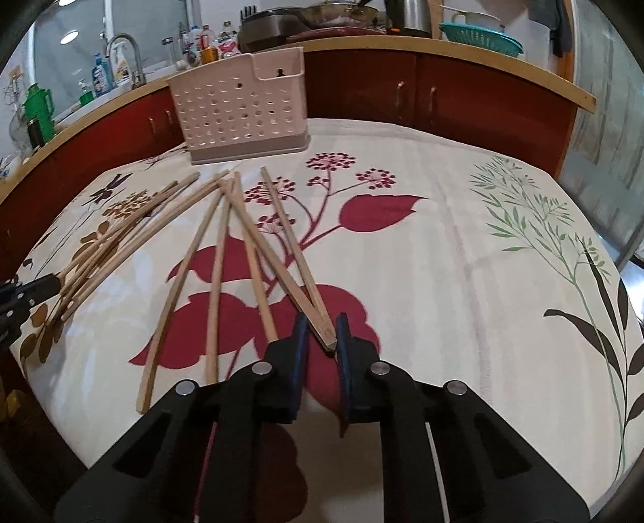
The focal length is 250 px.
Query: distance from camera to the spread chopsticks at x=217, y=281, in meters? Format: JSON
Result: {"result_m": 0.163}
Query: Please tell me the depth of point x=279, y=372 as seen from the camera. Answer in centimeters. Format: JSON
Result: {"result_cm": 8.0}
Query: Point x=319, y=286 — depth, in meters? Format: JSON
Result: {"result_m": 0.159}
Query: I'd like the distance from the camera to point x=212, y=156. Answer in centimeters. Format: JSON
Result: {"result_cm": 31.6}
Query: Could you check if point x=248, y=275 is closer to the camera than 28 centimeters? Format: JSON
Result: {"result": true}
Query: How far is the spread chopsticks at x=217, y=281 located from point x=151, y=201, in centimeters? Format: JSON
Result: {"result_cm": 19.5}
